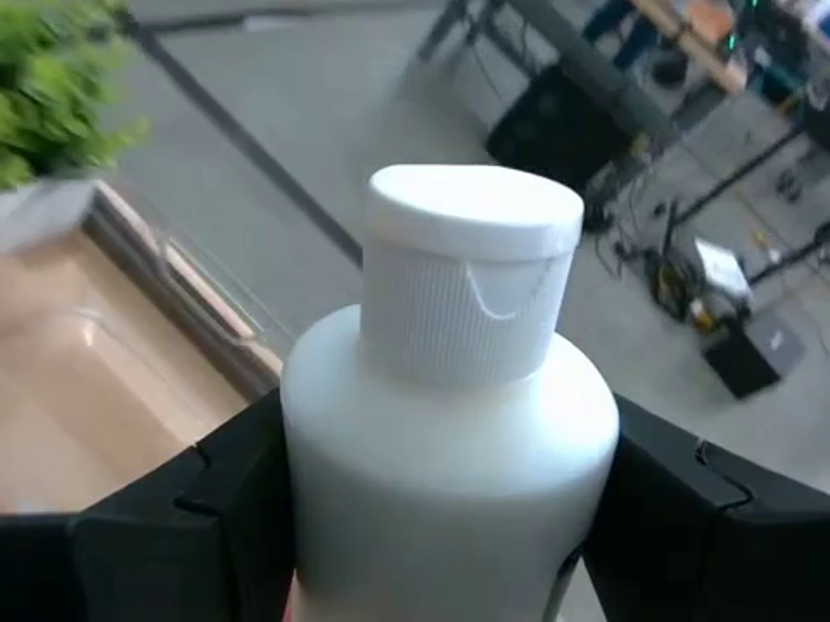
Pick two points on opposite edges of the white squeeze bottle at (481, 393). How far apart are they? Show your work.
Real size: about 4.7 cm
Opposite edges: (282, 393), (611, 393)
Size in the image = 611 - 282 = 329 px
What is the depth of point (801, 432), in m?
2.73
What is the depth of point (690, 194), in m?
3.30
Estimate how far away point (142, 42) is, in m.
1.79
